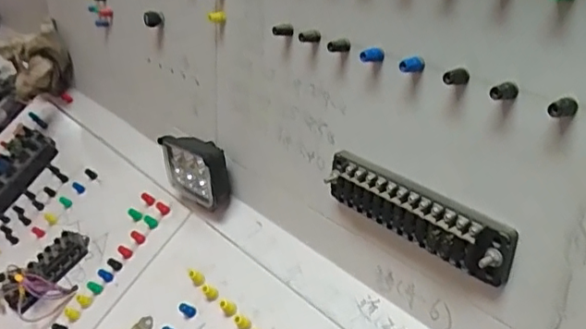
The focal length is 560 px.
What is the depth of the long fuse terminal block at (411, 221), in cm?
48.7
